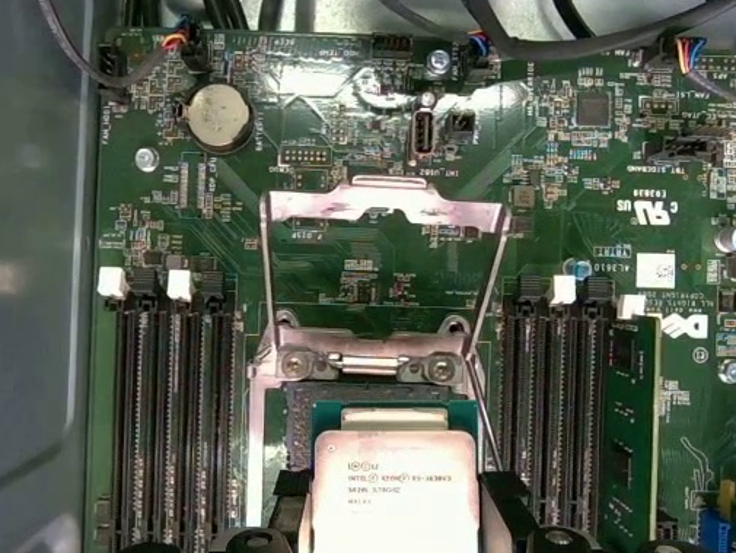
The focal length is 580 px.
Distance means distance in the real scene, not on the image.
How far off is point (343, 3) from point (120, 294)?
0.125 m

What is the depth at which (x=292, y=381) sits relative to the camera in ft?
0.605

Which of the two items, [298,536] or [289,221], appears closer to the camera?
[298,536]

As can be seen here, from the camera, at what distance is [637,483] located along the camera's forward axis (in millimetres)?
164

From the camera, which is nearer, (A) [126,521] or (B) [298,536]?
(B) [298,536]

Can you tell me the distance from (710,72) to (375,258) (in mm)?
129

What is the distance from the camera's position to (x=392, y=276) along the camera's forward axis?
7.44 inches

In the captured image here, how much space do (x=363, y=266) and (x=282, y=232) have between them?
0.029 m

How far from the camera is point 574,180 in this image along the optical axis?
190 millimetres

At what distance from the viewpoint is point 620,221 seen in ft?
0.626

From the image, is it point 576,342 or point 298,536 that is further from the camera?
point 576,342

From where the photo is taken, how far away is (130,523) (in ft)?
0.602

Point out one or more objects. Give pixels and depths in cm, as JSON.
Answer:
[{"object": "motherboard", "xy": [334, 114], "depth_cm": 18.8}, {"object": "round coin battery", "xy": [217, 117], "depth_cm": 18.2}, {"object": "cpu cover", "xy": [386, 197], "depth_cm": 18.6}]

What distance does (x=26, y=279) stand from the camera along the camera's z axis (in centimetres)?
15.4

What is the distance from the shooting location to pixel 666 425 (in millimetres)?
191

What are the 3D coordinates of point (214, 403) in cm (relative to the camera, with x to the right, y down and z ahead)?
(-4.9, 4.0, 18.3)

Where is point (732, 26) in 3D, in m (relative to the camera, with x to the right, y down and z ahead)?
(0.131, -0.090, 0.205)

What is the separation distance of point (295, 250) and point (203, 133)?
4.7 cm
